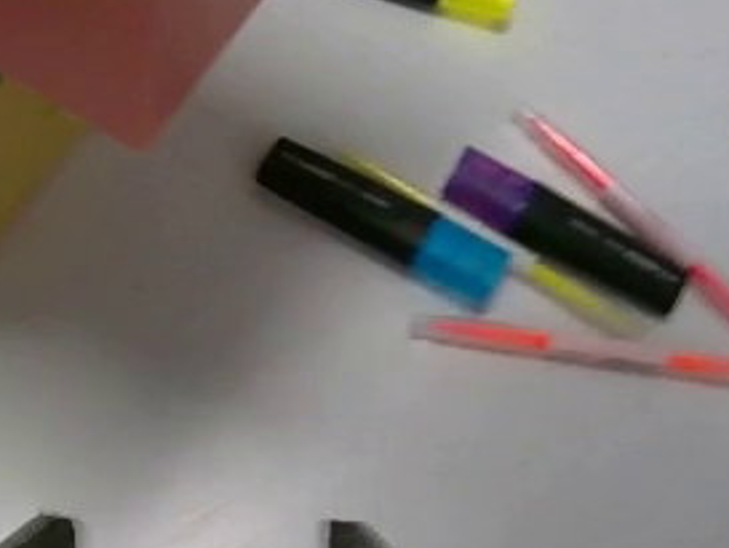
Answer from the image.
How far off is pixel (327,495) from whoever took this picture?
37.0 centimetres
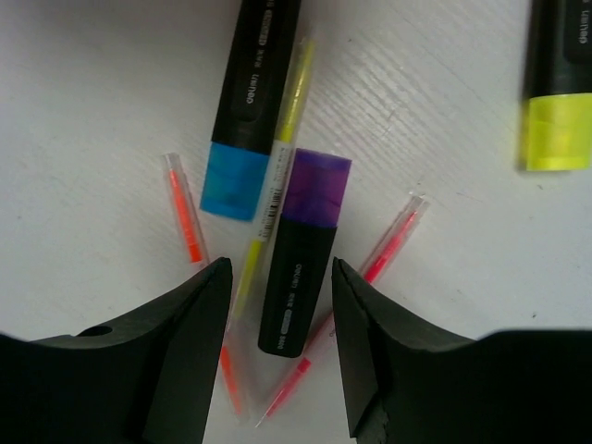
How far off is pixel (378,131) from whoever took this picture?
17.1 centimetres
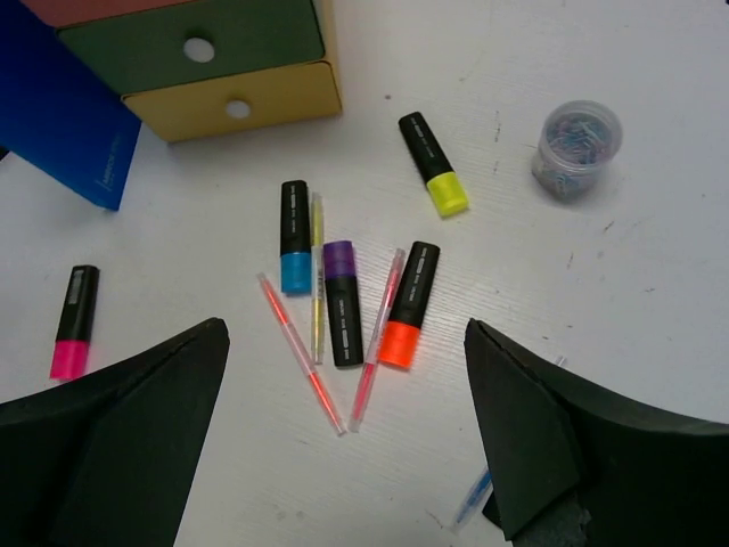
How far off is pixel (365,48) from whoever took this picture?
45.4 centimetres
